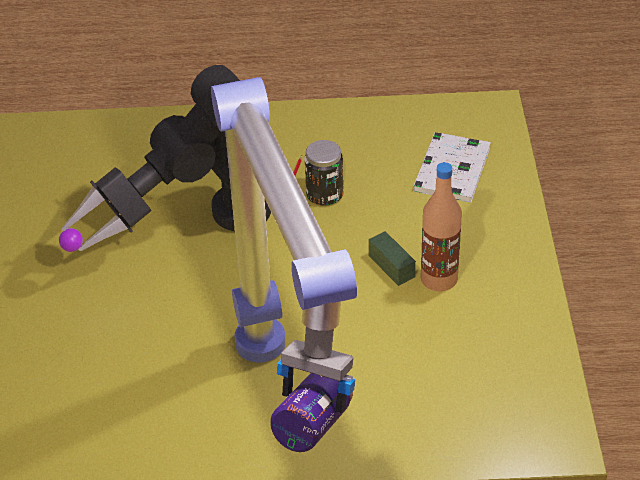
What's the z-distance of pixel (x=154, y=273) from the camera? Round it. about 9 feet
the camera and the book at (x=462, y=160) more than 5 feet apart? yes
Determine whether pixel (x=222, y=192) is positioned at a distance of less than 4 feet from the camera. no
